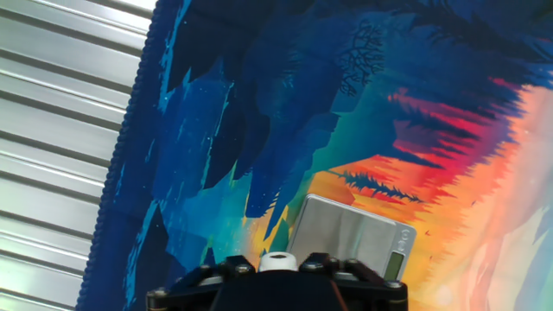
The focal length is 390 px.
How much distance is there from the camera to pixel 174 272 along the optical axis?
15.24 inches

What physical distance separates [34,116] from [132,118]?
0.092 meters

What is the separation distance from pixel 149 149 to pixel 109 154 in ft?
0.124

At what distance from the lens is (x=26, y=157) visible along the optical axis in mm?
374

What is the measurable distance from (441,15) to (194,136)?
10.61 inches

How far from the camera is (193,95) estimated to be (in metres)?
0.378

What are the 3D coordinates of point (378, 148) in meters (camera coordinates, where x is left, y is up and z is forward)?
(-0.099, 0.013, 0.391)

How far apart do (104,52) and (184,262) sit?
0.709 feet

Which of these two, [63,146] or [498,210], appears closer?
[63,146]

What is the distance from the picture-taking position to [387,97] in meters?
0.387

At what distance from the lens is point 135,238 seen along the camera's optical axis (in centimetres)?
38.4

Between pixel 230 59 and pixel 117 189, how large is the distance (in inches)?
6.58

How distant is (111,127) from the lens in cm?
37.7

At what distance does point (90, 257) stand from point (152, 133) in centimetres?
13.5

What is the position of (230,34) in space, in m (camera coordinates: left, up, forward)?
(0.048, 0.122, 0.375)

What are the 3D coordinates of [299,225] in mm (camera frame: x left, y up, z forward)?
(-19, -63, 382)

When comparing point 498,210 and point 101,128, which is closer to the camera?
point 101,128

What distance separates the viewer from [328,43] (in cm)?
38.1

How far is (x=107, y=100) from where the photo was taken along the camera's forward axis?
0.375m

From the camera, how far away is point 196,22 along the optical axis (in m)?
0.373
